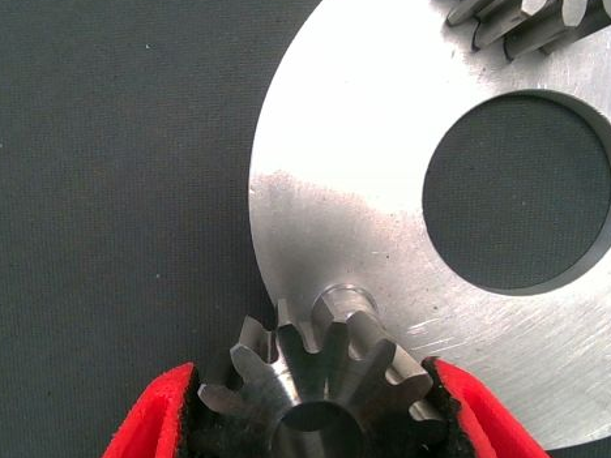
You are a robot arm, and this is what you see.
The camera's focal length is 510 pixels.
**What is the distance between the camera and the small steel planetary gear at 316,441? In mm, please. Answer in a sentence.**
Seen from the camera, the small steel planetary gear at 316,441 lies at a depth of 84mm.

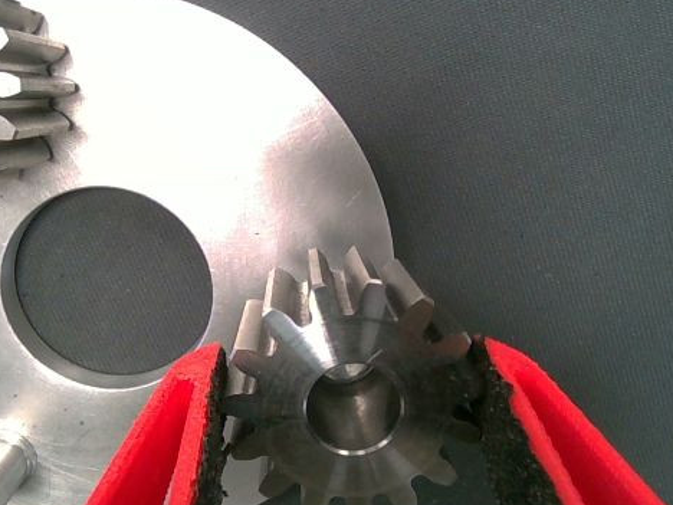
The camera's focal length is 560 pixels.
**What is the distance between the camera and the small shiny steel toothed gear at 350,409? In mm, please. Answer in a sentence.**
Seen from the camera, the small shiny steel toothed gear at 350,409 lies at a depth of 93mm.

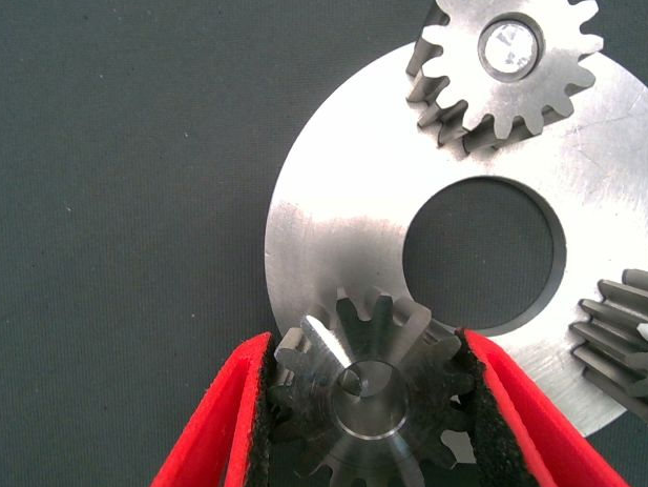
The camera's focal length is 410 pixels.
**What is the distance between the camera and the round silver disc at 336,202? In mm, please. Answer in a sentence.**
Seen from the camera, the round silver disc at 336,202 lies at a depth of 124mm.

